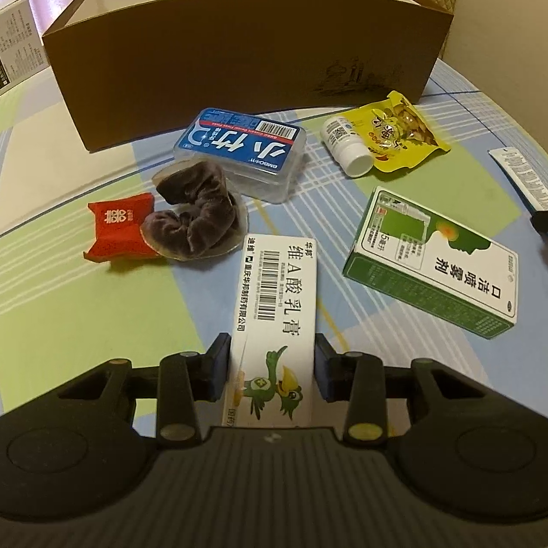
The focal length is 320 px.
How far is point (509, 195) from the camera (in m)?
0.242
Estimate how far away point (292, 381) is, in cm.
13.2
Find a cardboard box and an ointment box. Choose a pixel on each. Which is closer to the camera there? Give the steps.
Cardboard box: at (247, 62), depth ≈ 21.2 cm
Ointment box: at (277, 316), depth ≈ 14.7 cm
Compare the depths: 14.7 < 21.2
Answer: ointment box
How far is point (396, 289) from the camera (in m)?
0.178
